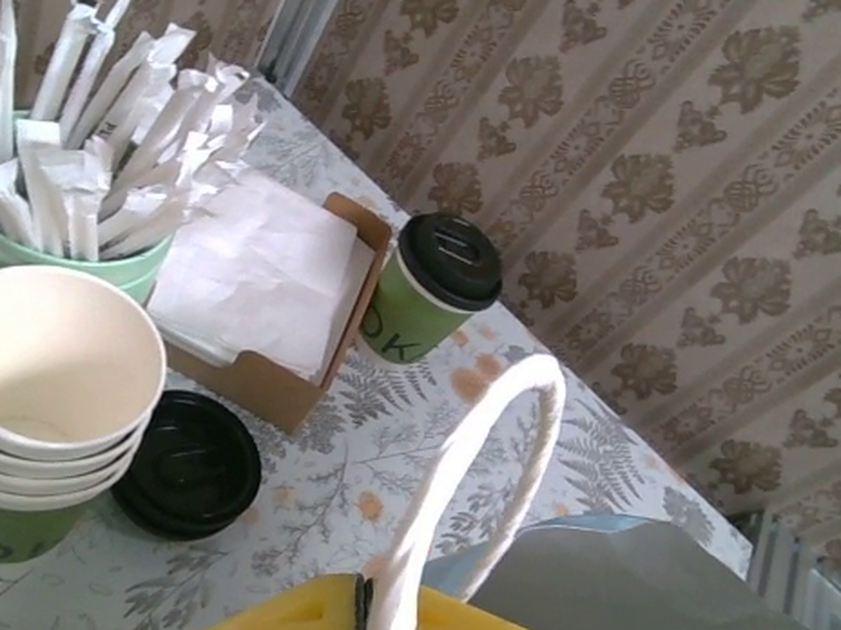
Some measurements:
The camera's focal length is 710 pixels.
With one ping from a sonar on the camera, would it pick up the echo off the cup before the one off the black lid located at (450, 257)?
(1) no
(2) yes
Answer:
(2) yes
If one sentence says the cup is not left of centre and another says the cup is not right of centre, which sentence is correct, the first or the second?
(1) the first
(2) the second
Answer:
(2) the second
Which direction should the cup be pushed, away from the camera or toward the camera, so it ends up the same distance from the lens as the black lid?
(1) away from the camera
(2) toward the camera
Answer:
(1) away from the camera
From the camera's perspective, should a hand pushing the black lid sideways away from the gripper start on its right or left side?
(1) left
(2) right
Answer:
(1) left
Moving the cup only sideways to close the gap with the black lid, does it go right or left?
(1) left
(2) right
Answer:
(2) right
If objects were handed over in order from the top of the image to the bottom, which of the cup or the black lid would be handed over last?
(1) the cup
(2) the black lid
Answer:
(1) the cup
